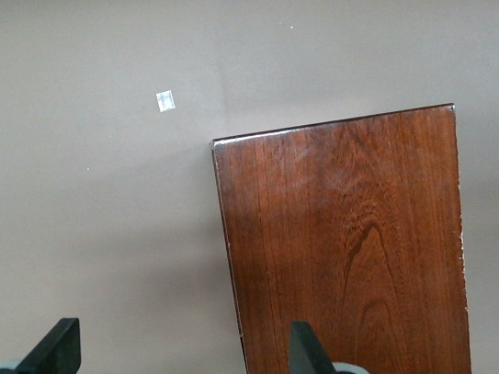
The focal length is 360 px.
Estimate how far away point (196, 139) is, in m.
0.569
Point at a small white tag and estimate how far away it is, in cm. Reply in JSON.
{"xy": [165, 102], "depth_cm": 56.0}
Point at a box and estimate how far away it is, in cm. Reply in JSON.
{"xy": [352, 255], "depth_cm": 38.6}
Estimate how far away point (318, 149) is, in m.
0.370
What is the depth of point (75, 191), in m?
0.574
